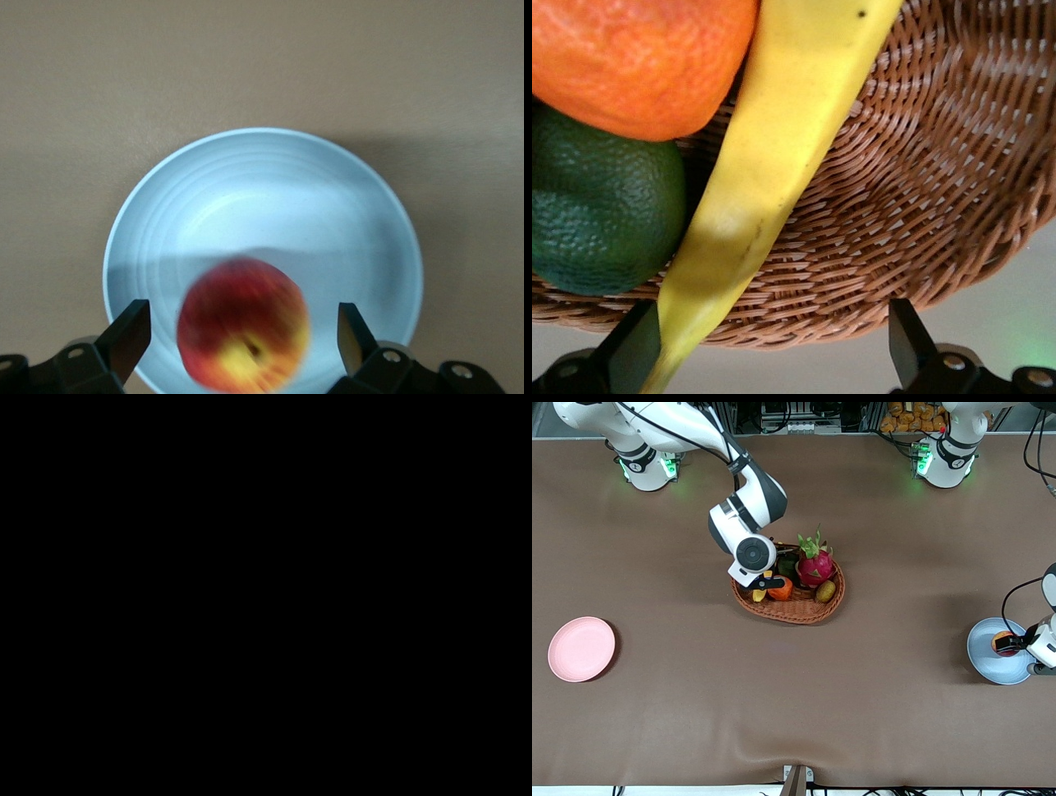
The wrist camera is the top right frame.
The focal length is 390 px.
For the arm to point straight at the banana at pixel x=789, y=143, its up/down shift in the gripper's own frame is 7.0 cm up.
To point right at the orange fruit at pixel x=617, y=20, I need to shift 3.2 cm to the left and 10.0 cm up.
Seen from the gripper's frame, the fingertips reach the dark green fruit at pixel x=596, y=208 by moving 5.7 cm to the left, 4.8 cm up and 2.8 cm back.
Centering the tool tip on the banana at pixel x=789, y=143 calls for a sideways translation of 0.7 cm to the right.
